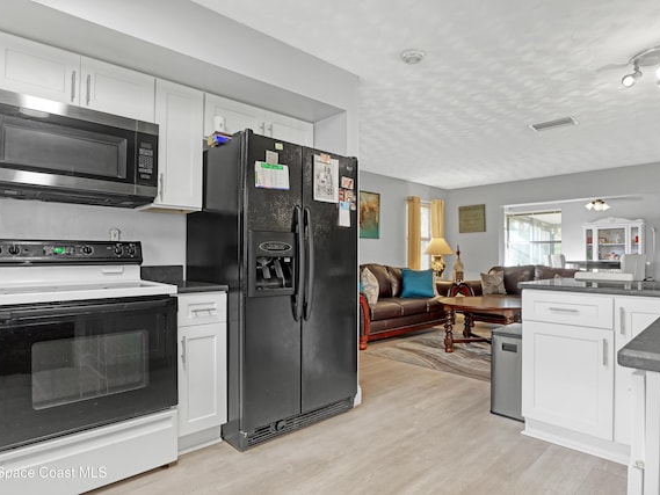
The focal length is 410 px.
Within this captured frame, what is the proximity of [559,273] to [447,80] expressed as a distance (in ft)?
13.6

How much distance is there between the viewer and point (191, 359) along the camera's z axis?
2.30 metres

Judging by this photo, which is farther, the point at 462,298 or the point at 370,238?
the point at 370,238

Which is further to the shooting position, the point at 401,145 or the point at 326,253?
the point at 401,145

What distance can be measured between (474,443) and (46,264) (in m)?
2.61

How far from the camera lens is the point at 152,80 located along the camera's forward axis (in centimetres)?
246

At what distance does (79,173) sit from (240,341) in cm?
122

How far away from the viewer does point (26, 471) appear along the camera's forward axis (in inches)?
67.8

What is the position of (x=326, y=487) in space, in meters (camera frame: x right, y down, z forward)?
(-0.02, 1.14, 1.96)

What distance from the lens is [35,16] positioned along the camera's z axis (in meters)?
1.89

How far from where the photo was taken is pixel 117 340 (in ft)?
6.49

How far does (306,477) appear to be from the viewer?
6.73 feet

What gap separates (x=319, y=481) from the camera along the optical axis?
201 centimetres

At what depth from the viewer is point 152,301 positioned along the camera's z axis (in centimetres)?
208

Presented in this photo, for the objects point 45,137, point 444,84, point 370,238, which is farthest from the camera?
point 370,238

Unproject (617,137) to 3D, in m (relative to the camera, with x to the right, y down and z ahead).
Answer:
(3.39, -1.30, 4.98)

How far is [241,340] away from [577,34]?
9.32ft

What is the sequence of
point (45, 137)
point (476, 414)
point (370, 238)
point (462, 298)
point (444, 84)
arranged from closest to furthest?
point (45, 137) → point (476, 414) → point (444, 84) → point (462, 298) → point (370, 238)

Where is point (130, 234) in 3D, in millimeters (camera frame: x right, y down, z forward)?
(-1275, -81, 2616)

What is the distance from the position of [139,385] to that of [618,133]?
17.9 ft

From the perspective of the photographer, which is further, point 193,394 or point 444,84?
point 444,84

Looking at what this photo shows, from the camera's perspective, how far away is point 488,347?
496cm

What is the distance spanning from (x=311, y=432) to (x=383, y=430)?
0.45m
